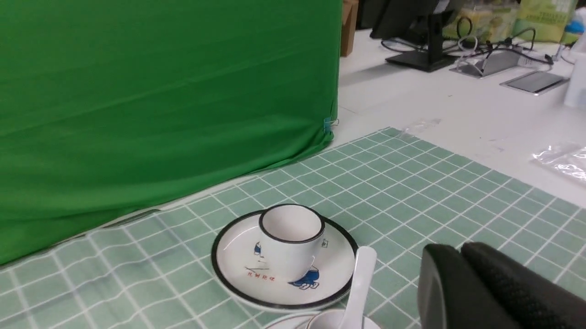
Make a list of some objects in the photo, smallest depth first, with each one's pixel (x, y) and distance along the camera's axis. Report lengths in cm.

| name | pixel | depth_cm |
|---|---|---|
| white cup | [291, 237] | 50.6 |
| white plate with black rim | [237, 262] | 53.1 |
| green cloth | [110, 109] | 53.1 |
| clear plastic bag | [568, 158] | 86.6 |
| clear plastic bag | [415, 128] | 95.6 |
| black monitor | [422, 22] | 143.9 |
| cardboard box | [345, 28] | 145.1 |

